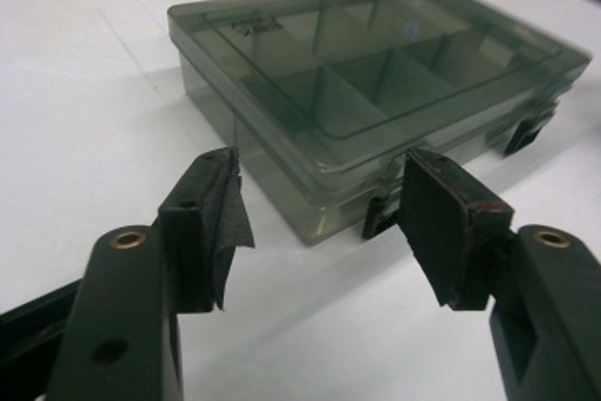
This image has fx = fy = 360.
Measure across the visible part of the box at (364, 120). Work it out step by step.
True size ≈ 18.6 cm
Endpoints: (214, 123), (550, 117)
Size in the image = √((550 - 214)² + (123 - 117)²) = 336 px
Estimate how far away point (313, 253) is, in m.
0.156
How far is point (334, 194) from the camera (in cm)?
12.8
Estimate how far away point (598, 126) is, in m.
0.261
